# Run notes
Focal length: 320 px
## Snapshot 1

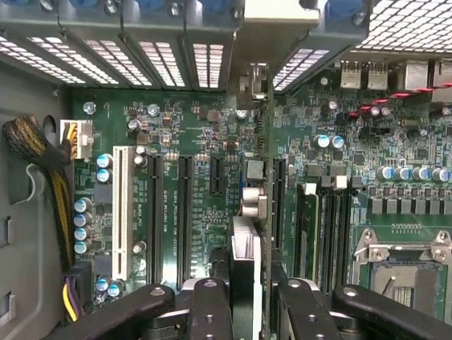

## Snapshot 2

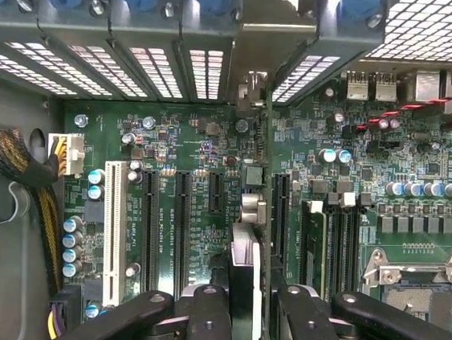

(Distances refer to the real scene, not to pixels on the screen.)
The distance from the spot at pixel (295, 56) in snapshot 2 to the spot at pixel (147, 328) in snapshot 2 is ten centimetres.
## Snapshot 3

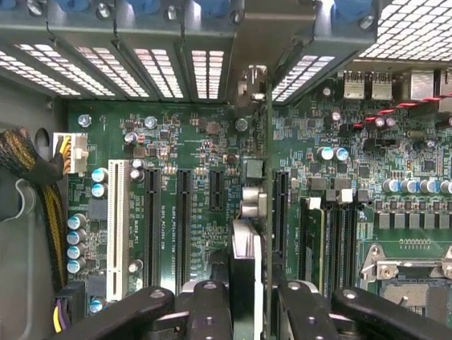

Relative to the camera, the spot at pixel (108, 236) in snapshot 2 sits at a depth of nineteen centimetres.
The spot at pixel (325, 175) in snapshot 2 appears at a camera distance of twenty-one centimetres.
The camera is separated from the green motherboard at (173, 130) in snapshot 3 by twenty-one centimetres.
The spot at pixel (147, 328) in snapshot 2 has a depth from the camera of nine centimetres.
